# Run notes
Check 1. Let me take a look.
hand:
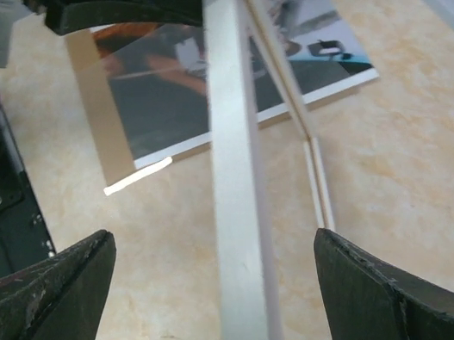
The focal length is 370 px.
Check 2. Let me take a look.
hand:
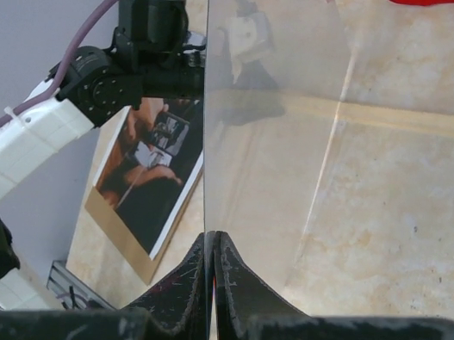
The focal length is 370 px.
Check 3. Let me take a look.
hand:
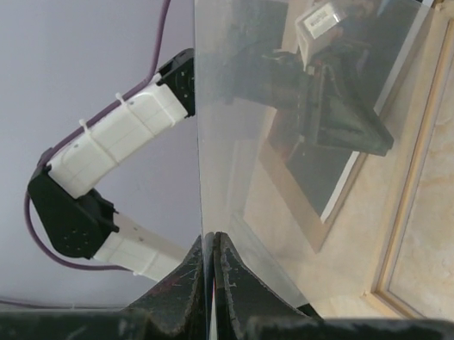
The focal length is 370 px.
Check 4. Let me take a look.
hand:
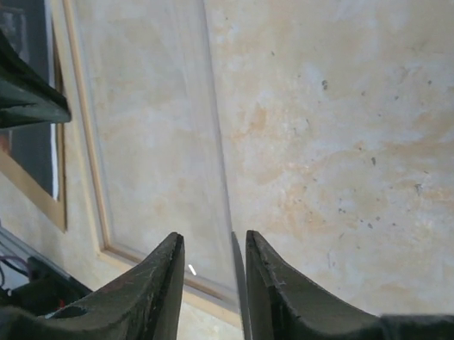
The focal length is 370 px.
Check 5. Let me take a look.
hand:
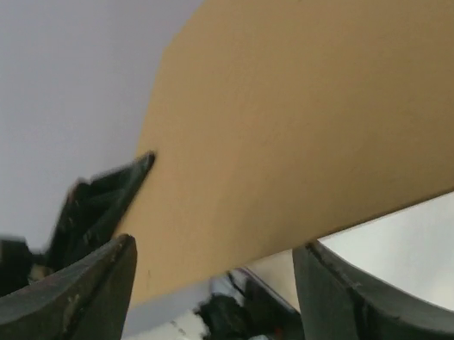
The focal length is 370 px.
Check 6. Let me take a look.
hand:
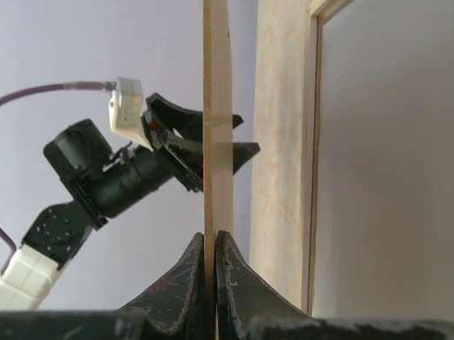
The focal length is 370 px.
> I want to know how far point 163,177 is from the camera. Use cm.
45.0
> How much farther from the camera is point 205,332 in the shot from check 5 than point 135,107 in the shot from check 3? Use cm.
16.8
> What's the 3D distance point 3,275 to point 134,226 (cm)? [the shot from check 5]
15.5
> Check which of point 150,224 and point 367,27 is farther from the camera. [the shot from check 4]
point 150,224
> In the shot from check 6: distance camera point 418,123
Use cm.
26.2
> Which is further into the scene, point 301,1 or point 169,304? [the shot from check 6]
point 301,1
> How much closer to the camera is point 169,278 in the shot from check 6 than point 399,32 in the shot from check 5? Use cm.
4.3
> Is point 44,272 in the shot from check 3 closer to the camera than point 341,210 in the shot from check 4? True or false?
False
